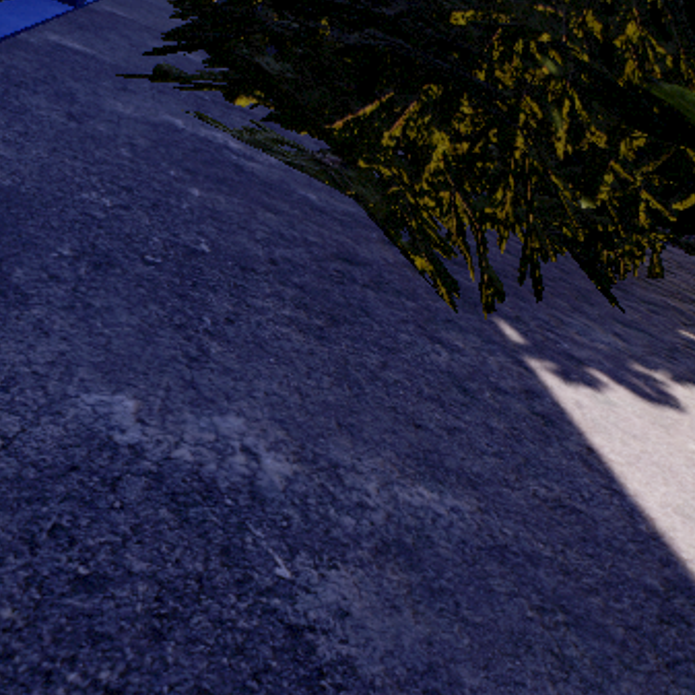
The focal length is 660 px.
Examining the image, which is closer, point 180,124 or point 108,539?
point 108,539

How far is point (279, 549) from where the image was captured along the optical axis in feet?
6.67

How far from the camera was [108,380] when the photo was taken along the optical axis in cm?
249

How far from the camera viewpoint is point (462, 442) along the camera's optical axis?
9.74 feet

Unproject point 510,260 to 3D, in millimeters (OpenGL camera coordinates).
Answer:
(1609, 848, -6325)

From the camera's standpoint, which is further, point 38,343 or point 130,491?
point 38,343

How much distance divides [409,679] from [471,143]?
12.0 feet

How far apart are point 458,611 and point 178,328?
170 centimetres

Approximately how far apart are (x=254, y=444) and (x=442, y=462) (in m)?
0.81

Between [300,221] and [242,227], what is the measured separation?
0.68 meters

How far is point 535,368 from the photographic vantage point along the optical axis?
4079mm

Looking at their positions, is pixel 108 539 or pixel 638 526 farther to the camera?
pixel 638 526

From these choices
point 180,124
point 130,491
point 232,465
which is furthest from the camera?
point 180,124

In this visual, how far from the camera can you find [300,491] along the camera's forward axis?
7.54 feet

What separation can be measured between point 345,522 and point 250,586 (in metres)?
0.45

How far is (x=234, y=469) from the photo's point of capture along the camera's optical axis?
2.29 m

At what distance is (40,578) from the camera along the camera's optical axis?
5.56ft

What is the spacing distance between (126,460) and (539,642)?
56.1 inches

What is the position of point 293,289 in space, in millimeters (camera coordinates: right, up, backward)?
(-292, 333, -3823)

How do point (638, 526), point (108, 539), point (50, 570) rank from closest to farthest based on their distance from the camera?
point (50, 570) → point (108, 539) → point (638, 526)

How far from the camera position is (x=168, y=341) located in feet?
9.41

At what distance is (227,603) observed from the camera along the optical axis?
5.92 feet

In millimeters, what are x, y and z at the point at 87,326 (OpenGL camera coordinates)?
(-1033, 85, -2753)
